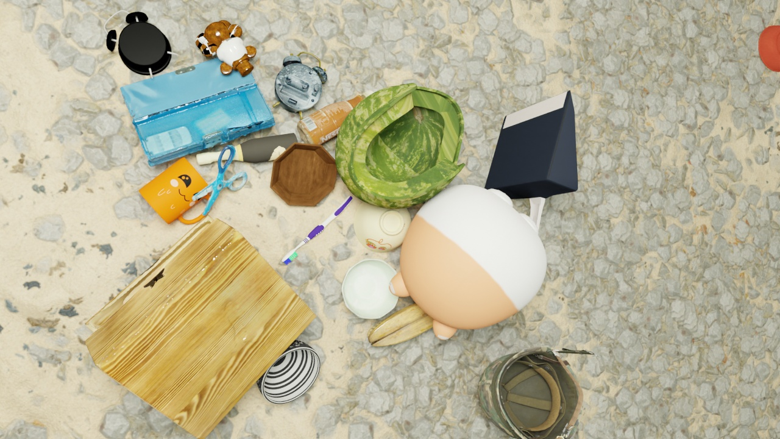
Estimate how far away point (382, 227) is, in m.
1.06
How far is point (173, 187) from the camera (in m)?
0.96
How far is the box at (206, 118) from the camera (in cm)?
100.9
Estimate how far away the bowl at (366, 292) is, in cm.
109.4
